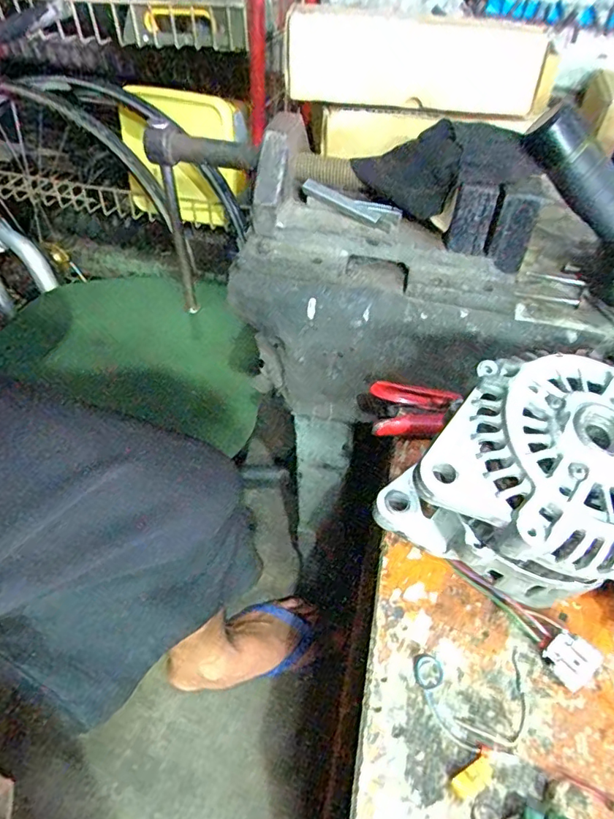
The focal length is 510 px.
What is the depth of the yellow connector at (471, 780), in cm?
27.2
